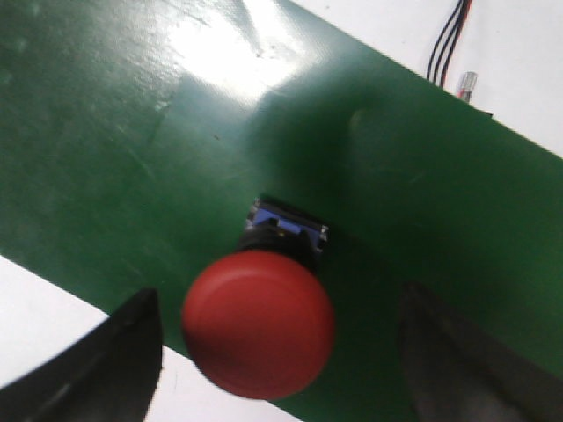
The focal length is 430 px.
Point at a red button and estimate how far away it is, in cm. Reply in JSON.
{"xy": [259, 316], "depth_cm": 10.4}
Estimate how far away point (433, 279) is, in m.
0.18
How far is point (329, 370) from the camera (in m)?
0.19
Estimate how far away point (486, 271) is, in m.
0.17
